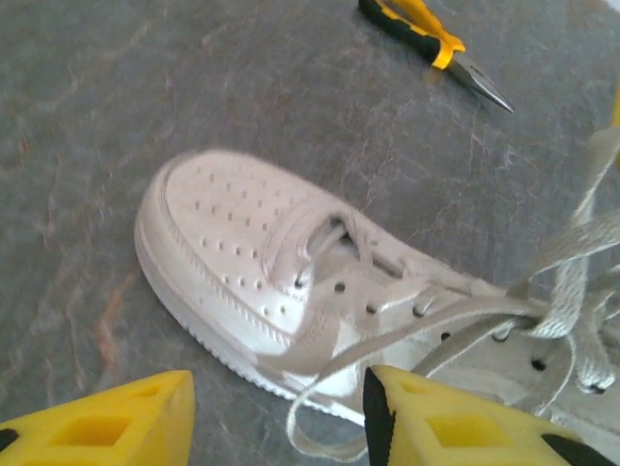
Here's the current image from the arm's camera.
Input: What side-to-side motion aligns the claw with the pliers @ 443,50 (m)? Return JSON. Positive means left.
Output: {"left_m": -0.14}
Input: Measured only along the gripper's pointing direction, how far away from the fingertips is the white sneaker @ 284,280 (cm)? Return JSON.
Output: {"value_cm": 6}
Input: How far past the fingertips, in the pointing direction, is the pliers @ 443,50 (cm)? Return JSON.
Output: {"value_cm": 31}
